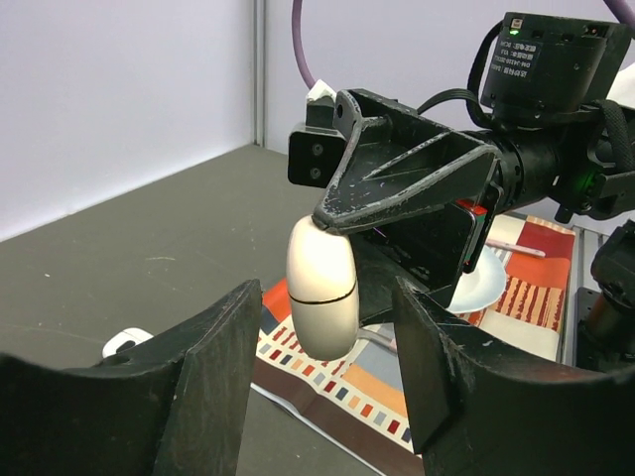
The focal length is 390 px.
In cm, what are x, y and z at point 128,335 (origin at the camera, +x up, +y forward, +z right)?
(-9.9, 39.2, -19.8)

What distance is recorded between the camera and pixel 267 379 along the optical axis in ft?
1.27

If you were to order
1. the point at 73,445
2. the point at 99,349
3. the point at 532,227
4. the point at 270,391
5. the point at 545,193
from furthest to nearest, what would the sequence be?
the point at 532,227 > the point at 99,349 > the point at 270,391 > the point at 545,193 > the point at 73,445

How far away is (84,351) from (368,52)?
692mm

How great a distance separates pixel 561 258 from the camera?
1.983ft

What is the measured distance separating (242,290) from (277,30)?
33.84 inches

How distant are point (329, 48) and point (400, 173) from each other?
0.73m

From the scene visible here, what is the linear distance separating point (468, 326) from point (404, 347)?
0.03 metres

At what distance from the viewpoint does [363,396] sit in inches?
14.96

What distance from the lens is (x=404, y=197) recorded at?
0.14 metres

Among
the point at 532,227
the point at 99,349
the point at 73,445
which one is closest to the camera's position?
the point at 73,445

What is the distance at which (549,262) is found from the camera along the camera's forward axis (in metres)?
0.60

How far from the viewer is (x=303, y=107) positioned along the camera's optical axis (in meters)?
0.90

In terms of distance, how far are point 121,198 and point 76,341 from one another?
333 millimetres

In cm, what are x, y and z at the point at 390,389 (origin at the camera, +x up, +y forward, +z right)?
(-15.2, 39.0, 6.8)

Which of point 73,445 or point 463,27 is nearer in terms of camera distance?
point 73,445

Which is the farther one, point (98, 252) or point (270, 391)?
point (98, 252)

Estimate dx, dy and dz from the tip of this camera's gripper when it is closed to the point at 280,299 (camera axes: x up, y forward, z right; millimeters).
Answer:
(-54, 317, -52)

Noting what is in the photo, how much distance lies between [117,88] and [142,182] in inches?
6.91

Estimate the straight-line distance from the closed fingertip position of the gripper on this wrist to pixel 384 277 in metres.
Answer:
0.05

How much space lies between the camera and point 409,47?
28.20 inches

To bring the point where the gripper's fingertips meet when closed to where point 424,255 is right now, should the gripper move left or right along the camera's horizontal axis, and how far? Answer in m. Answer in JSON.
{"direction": "right", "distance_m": 0.052}

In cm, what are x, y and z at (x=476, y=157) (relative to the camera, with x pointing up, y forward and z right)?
(3.2, 15.2, 6.1)

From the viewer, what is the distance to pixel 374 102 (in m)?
0.20

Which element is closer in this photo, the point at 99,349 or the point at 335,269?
the point at 335,269

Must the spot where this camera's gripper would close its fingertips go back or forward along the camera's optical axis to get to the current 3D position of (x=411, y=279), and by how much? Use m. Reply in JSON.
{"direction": "forward", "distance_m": 0.045}

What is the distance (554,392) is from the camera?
43 millimetres
